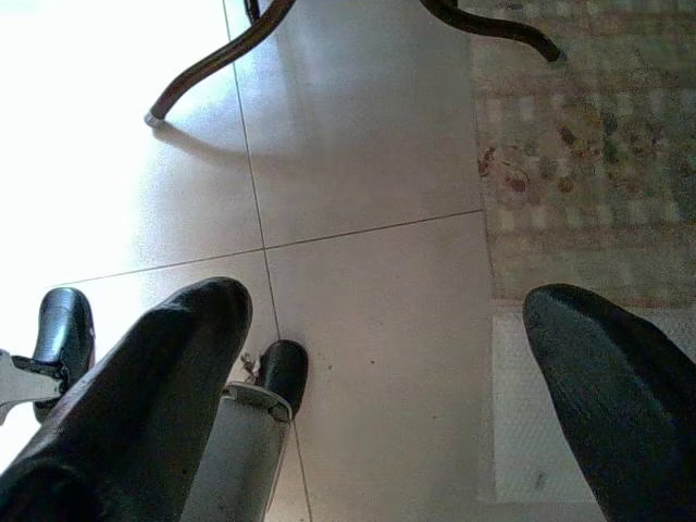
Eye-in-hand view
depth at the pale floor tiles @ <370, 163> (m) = 0.65
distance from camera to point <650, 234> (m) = 0.67
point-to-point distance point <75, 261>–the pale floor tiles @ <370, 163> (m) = 0.45
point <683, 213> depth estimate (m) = 0.68
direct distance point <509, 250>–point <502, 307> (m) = 0.09
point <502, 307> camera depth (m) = 0.65
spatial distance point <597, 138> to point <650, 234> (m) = 0.17
